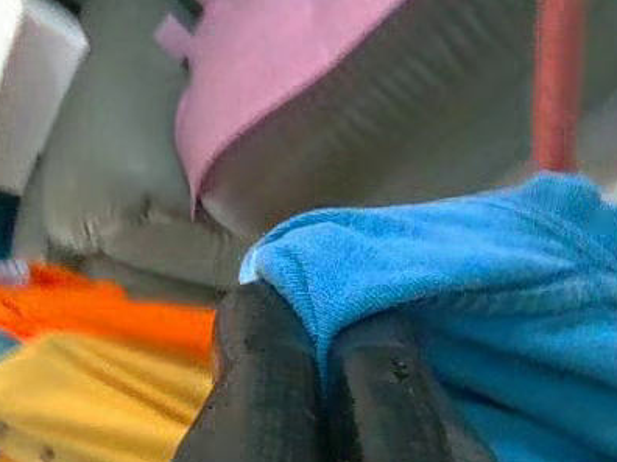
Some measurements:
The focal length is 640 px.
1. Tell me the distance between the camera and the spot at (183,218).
Estimated at 0.85 m.
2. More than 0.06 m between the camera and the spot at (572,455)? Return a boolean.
true
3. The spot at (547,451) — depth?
Somewhere near 0.11 m.
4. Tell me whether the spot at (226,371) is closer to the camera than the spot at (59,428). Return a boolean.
true
